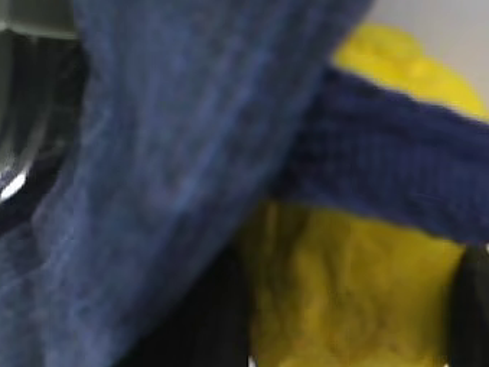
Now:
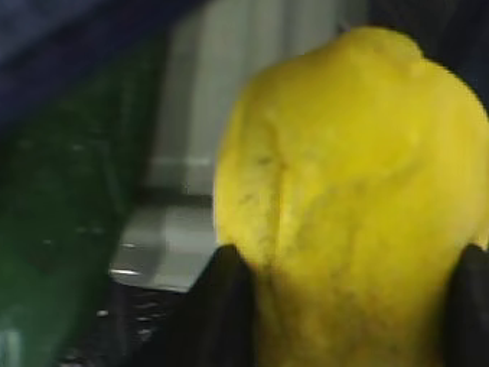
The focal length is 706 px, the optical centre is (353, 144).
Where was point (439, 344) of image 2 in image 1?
on the gripper
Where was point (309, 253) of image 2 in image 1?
moved
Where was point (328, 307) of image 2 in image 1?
moved
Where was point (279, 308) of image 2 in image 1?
moved
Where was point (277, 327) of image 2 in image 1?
moved
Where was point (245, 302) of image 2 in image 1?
on the gripper
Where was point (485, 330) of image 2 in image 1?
on the gripper
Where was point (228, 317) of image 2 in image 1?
on the gripper
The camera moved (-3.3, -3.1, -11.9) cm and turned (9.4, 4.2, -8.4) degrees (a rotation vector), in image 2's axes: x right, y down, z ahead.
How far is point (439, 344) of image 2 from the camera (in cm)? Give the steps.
Match in image 1: it moves with the camera, so can't triangulate
Depth ≈ 10.8 cm
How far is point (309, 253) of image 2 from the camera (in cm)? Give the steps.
Match in image 1: it moved, so can't triangulate
Depth ≈ 9.9 cm
